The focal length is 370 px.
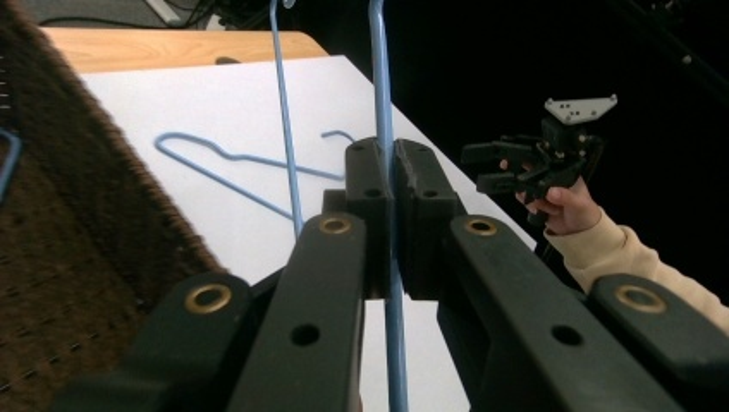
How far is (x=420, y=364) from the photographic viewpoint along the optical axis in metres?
0.364

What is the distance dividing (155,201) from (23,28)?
0.139m

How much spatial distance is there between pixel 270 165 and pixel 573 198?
0.356 m

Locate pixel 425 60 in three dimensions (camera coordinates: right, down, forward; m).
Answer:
(0.215, -0.513, 1.312)

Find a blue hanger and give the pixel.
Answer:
(380, 95)

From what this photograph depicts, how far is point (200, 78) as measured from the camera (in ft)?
1.494

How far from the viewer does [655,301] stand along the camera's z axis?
0.058 m

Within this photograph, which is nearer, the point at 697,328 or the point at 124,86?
the point at 697,328

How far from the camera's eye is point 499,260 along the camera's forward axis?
2.63 inches

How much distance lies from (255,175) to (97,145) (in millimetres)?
194

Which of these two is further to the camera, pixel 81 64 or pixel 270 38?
pixel 270 38

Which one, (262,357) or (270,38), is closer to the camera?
(262,357)

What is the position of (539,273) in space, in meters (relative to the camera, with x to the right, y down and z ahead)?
(0.030, 0.012, 0.063)

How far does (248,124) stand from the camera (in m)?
0.451

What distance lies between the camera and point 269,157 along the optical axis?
435mm

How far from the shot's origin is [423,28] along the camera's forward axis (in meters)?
1.284

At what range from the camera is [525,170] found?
1.554 ft

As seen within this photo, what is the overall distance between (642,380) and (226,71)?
535mm
